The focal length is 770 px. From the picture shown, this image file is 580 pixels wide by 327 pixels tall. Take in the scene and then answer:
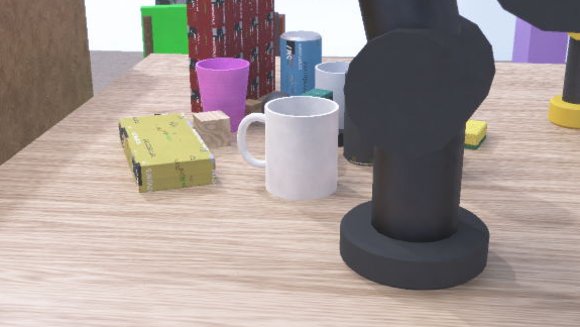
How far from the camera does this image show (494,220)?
0.840 m

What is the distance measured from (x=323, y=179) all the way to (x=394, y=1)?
296 millimetres

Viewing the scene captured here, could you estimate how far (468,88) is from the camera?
62.8 cm

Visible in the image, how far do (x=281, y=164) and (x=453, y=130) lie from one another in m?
0.285

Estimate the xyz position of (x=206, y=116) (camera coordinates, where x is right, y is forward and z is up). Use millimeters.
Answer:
(-116, 1063, 65)

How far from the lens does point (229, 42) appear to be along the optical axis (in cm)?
118.9

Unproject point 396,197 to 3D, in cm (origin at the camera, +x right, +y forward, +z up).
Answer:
(9.8, 70.2, -3.1)

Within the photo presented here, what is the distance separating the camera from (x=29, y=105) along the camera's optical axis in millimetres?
1387

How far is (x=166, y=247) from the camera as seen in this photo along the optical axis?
77.9 cm

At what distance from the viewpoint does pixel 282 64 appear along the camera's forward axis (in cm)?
119.9

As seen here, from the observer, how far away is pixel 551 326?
2.110 feet

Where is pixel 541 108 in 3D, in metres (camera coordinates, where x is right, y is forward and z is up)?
(0.407, 1.244, 0.089)

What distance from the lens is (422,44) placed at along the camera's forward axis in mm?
628

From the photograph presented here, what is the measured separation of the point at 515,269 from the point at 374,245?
144 millimetres

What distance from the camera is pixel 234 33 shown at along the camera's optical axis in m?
1.198

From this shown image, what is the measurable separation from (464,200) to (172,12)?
1.745 metres
